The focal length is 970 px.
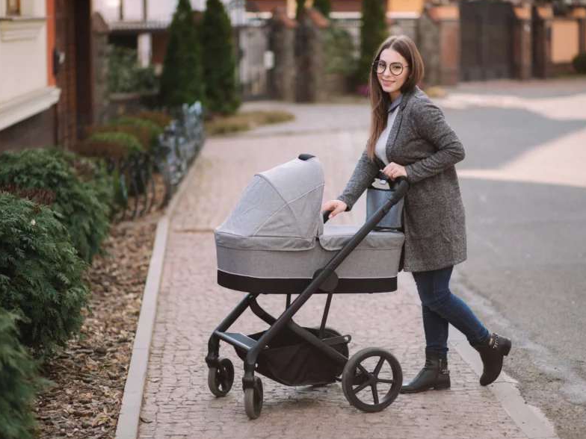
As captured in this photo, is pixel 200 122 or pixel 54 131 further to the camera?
pixel 200 122

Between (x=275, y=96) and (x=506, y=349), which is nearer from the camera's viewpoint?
(x=506, y=349)

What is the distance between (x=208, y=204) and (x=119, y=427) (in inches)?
264

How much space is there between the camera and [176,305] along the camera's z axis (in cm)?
709

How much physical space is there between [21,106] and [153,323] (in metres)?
3.88

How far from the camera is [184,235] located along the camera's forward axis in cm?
965

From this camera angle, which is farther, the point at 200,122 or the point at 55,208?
the point at 200,122

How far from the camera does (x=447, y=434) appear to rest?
15.0ft

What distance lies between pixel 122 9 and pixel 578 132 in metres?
19.5

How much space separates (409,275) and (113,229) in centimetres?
320

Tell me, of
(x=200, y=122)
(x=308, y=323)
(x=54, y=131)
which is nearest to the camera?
(x=308, y=323)

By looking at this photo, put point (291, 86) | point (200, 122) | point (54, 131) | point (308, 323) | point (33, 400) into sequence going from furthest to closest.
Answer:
point (291, 86), point (200, 122), point (54, 131), point (308, 323), point (33, 400)

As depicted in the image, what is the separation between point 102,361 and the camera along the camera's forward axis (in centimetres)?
578

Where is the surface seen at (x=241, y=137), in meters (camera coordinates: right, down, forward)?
(-0.96, -1.54, 18.27)

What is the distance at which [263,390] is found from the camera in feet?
16.9

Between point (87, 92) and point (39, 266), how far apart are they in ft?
33.2

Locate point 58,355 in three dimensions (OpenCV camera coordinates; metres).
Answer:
(-1.40, 0.81, 5.80)

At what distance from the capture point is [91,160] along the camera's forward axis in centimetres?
978

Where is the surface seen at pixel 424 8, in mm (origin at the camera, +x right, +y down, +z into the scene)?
(4148, -6678, 30593)

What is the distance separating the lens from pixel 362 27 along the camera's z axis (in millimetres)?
28283

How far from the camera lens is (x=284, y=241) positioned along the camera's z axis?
14.9 feet

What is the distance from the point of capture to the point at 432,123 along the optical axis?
4.77m

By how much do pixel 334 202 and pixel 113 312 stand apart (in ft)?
8.64
